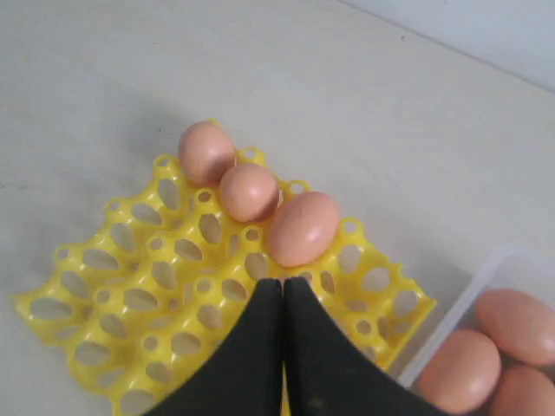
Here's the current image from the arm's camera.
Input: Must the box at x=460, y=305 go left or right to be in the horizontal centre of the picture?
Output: Left
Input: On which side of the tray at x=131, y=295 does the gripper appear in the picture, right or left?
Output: Right
